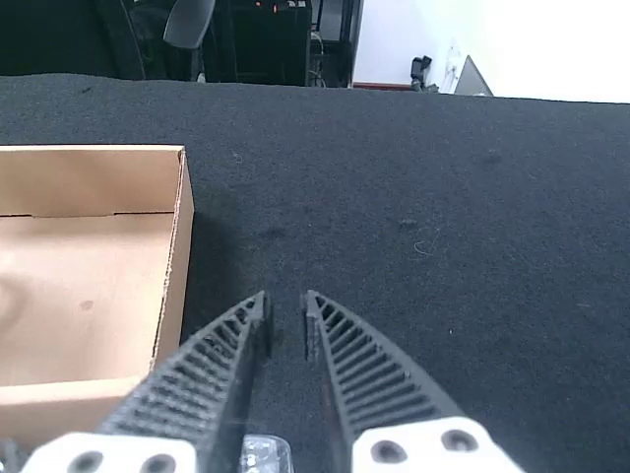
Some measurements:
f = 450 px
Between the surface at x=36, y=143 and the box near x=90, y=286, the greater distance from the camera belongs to the surface at x=36, y=143.
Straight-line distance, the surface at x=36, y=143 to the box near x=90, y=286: 0.145 meters.
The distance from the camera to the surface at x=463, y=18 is 1.249 meters.
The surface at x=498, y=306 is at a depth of 0.251 meters.
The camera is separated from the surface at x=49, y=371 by 0.218 meters.
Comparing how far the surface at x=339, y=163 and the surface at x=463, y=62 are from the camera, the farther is the surface at x=463, y=62.
